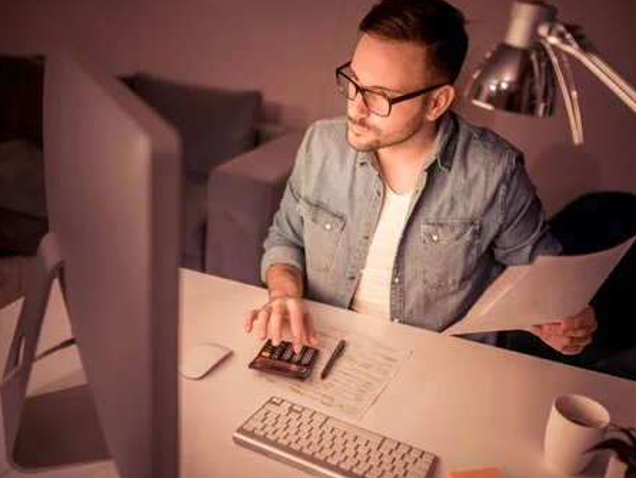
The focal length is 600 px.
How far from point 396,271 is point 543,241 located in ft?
1.14

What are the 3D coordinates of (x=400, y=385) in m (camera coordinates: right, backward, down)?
(0.14, -1.03, 0.25)

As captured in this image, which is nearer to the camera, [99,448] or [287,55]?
[99,448]

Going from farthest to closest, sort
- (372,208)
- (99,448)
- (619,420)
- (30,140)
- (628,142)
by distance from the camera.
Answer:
(30,140) → (628,142) → (372,208) → (619,420) → (99,448)

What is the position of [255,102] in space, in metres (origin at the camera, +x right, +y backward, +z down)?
(-0.30, -2.89, -0.65)

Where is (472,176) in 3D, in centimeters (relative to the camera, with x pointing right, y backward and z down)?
(35, -138, -14)

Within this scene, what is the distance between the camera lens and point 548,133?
2.69 metres

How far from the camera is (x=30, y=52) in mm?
3601

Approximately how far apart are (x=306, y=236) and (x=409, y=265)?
257mm

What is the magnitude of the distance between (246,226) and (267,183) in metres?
0.19

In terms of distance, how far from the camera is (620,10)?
2.40m

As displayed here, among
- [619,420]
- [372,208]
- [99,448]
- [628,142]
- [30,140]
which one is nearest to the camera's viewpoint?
[99,448]

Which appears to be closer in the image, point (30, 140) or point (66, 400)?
point (66, 400)

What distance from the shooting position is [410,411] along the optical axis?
0.98 metres

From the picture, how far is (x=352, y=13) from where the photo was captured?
279cm

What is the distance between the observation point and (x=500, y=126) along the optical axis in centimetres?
276

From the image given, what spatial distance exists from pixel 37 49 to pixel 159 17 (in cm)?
89

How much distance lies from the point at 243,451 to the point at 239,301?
44cm

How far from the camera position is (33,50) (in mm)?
3593

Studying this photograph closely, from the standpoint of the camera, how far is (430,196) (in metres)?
1.38

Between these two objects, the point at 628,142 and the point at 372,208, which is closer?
the point at 372,208

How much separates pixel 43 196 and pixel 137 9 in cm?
120

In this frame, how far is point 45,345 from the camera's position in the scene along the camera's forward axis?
1.05 m
